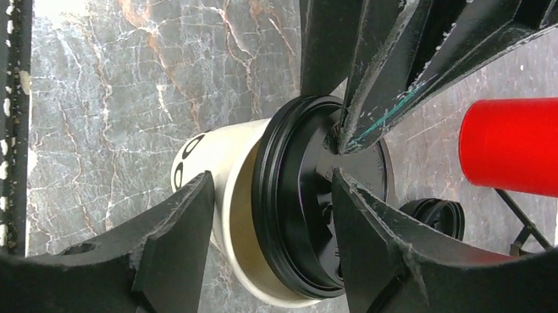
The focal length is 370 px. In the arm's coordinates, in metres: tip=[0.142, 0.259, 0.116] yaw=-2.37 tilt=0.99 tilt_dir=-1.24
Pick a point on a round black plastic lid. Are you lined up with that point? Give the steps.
Round black plastic lid: at (299, 159)
Spot straight below the gripper: (272, 180)
Gap right in the picture ≈ 0.006 m
Gap up in the picture ≈ 0.009 m
Picture right, in the arm's axes = (cos(yaw), sin(yaw)) = (cos(-2.37), sin(-2.37)) = (-0.717, -0.697)
Picture up, in the arm's axes = (-sin(yaw), cos(yaw)) = (0.697, -0.717)
Move = gap right * picture right + gap up * picture up = 0.006 * (-0.717, -0.697) + 0.009 * (0.697, -0.717) = (0.002, -0.011) m
Target = tip + move = (0.142, 0.259) + (0.002, -0.011) = (0.144, 0.248) m
Distance to move = sqrt(0.002^2 + (-0.011)^2) = 0.011 m
Lined up (within 0.02 m)? 0.011 < 0.02, so yes
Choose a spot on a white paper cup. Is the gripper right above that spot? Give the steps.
White paper cup: at (218, 152)
Spot straight below the gripper: (272, 180)
Gap right in the picture ≈ -0.009 m
Gap up in the picture ≈ 0.010 m
Picture right, in the arm's axes = (cos(yaw), sin(yaw)) = (cos(-2.37), sin(-2.37)) = (-0.717, -0.697)
Picture up, in the arm's axes = (-sin(yaw), cos(yaw)) = (0.697, -0.717)
Move = gap right * picture right + gap up * picture up = -0.009 * (-0.717, -0.697) + 0.010 * (0.697, -0.717) = (0.013, -0.001) m
Target = tip + move = (0.142, 0.259) + (0.013, -0.001) = (0.155, 0.258) m
Distance to move = sqrt(0.013^2 + (-0.001)^2) = 0.013 m
Lined up (within 0.02 m)? 0.013 < 0.02, so yes
